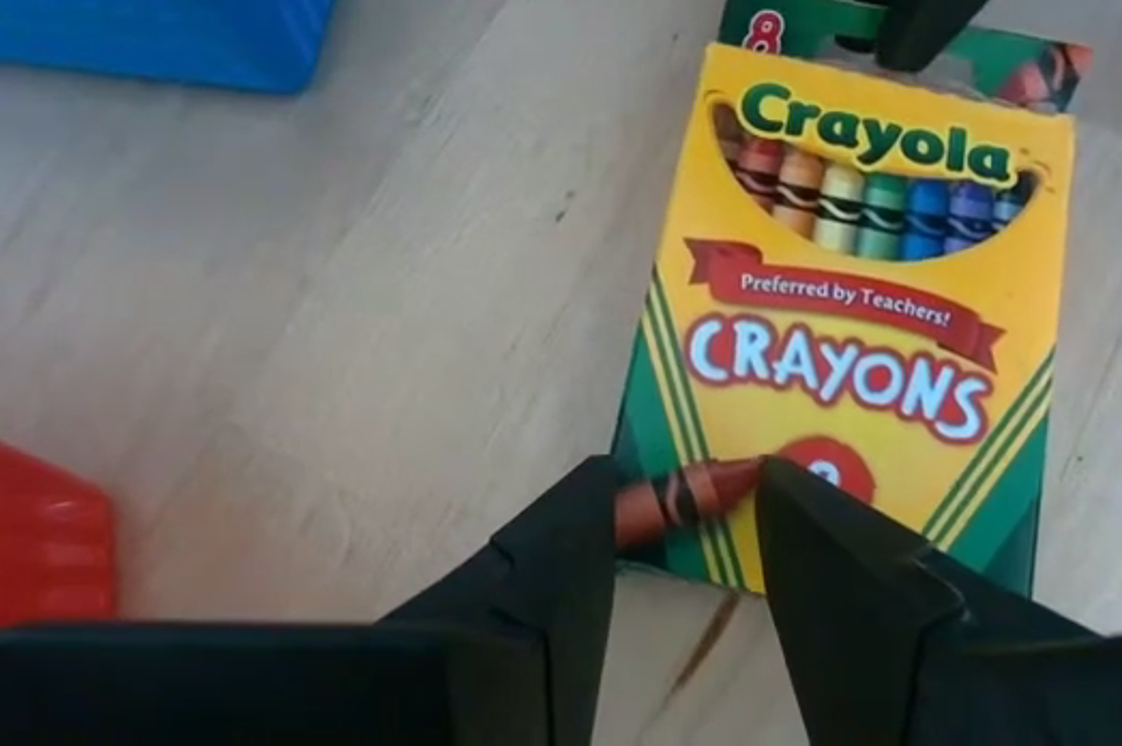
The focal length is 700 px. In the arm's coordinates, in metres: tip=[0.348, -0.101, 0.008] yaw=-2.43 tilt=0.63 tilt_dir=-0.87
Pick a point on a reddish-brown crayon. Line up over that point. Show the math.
Reddish-brown crayon: at (683, 496)
Where the gripper would land: (683, 488)
Gap right in the image ≈ 0.000 m
Gap up in the image ≈ -0.001 m
Image right, in the arm's axes = (cos(yaw), sin(yaw)) = (cos(-2.43), sin(-2.43)) = (-0.757, -0.653)
Image up, in the arm's axes = (-sin(yaw), cos(yaw)) = (0.653, -0.757)
Move = gap right × image right + gap up × image up = 0.000 × (-0.757, -0.653) + (-0.001) × (0.653, -0.757) = (-0.001, 0.001) m
New position = tip + move = (0.348, -0.101) + (-0.001, 0.001) = (0.347, -0.100) m
Distance to move = √((-0.001)² + 0.001²) = 0.001 m
Lined up to begin with (within 0.02 m)? 0.001 < 0.02, so yes
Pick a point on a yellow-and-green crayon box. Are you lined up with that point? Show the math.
Yellow-and-green crayon box: at (861, 320)
Where the gripper would land: (683, 488)
Gap right in the image ≈ 0.031 m
Gap up in the image ≈ 0.028 m
Image right, in the arm's axes = (cos(yaw), sin(yaw)) = (cos(-2.43), sin(-2.43)) = (-0.757, -0.653)
Image up, in the arm's axes = (-sin(yaw), cos(yaw)) = (0.653, -0.757)
Move = gap right × image right + gap up × image up = 0.031 × (-0.757, -0.653) + 0.028 × (0.653, -0.757) = (-0.005, -0.041) m
New position = tip + move = (0.348, -0.101) + (-0.005, -0.041) = (0.343, -0.142) m
Distance to move = √((-0.005)² + (-0.041)²) = 0.041 m
Lined up (within 0.02 m)? 0.041 ≥ 0.02, so no
